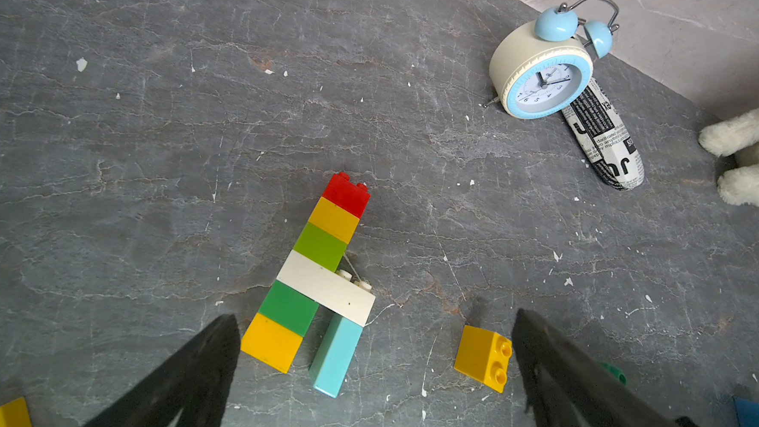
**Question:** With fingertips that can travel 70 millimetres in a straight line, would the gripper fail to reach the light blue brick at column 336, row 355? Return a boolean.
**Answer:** True

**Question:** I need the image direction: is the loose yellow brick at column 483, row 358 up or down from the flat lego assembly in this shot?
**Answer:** Down.

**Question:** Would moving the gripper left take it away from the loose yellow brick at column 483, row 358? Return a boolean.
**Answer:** True

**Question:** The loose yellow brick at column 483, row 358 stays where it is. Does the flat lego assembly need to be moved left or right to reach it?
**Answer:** Right.

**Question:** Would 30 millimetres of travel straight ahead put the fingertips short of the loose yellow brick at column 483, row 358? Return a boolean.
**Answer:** True

